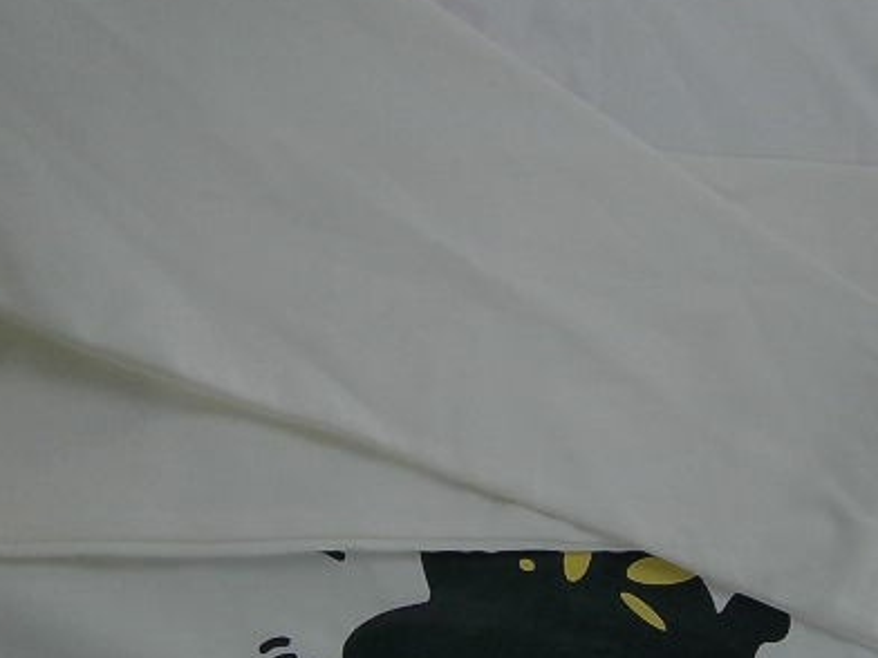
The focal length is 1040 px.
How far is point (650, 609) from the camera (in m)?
0.364
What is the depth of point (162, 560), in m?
0.291
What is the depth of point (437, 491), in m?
0.329
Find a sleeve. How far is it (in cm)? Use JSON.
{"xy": [231, 164], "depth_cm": 30.5}
